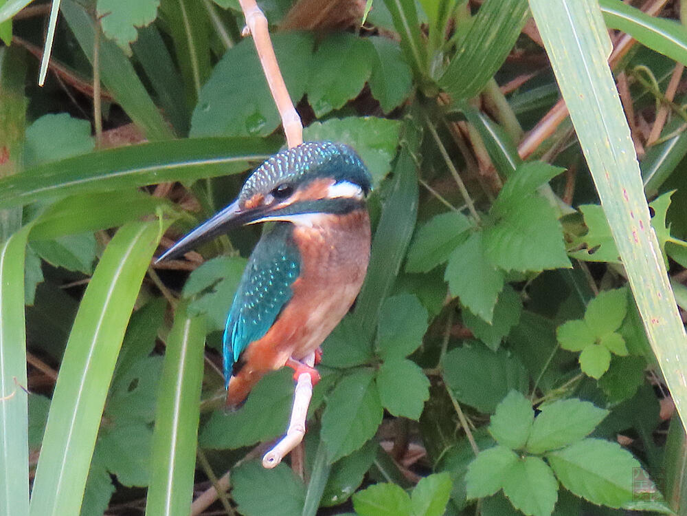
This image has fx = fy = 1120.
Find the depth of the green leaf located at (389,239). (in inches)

18.3 in

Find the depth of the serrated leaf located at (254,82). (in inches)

18.1 in

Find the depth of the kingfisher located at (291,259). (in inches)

16.3 in

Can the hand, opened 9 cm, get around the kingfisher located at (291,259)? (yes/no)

yes

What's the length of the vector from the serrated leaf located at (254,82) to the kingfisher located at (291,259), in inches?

3.5 in

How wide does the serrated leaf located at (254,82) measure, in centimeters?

3.7 cm

